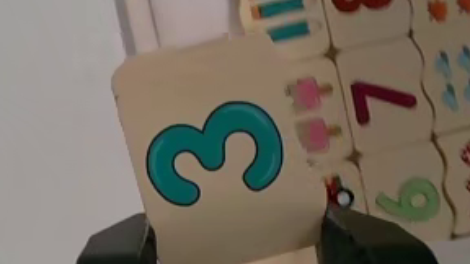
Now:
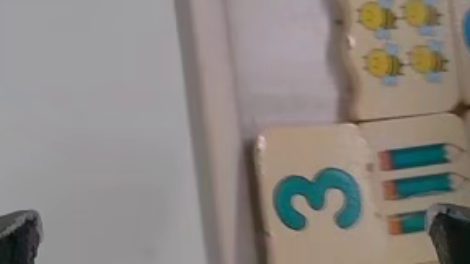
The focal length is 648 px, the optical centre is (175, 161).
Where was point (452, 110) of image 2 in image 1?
out of view
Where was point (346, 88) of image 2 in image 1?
out of view
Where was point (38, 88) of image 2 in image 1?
out of view
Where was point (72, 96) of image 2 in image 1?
out of view
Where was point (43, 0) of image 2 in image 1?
out of view
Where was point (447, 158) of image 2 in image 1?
out of view
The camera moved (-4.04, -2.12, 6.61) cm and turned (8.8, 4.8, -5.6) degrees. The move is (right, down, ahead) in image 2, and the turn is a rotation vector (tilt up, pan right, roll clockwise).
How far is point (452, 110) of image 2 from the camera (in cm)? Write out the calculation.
In image 1: out of view, so can't triangulate
Estimated depth ≈ 16.1 cm
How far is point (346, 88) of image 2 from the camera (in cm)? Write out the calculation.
In image 1: out of view, so can't triangulate
Estimated depth ≈ 16.1 cm
